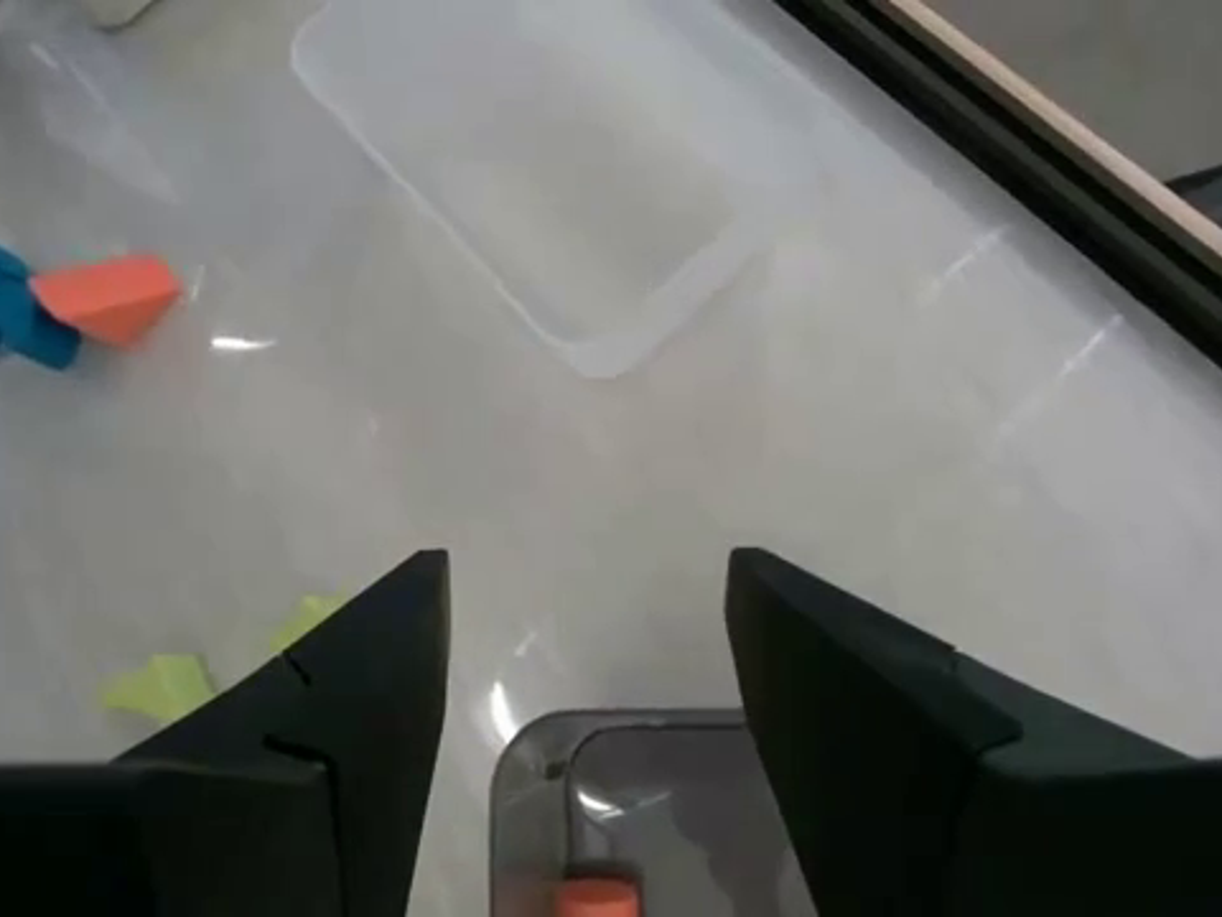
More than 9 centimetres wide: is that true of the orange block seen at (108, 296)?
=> no
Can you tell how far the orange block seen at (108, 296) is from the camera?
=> 36.4 centimetres
